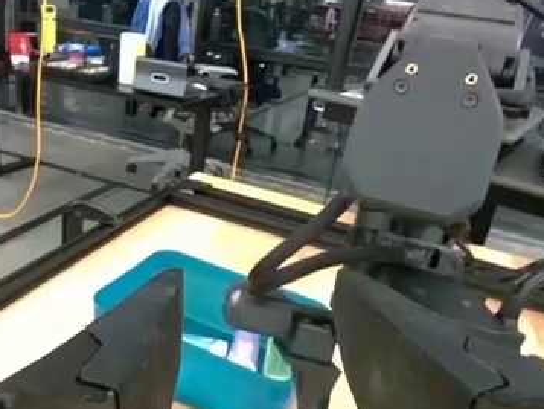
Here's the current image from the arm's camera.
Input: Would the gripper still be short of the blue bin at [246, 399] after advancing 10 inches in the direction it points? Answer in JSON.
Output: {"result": false}
